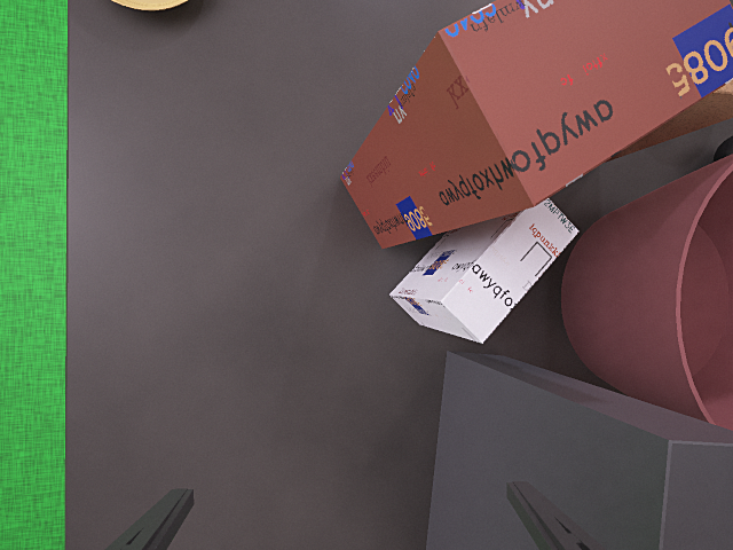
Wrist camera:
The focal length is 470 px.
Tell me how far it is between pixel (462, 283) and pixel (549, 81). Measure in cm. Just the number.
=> 12.7
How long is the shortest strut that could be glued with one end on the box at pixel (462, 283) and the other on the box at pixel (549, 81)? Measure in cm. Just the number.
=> 1.1
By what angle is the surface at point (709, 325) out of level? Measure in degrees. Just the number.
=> 0
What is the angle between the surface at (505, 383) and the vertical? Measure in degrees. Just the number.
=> 0
